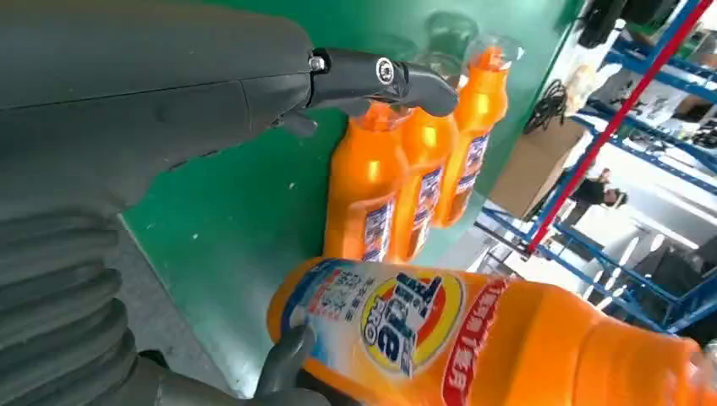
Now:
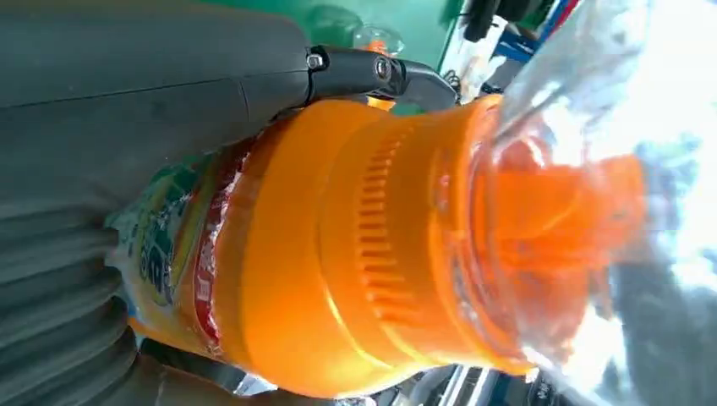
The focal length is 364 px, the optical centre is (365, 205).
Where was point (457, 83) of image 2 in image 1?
[562, 93]
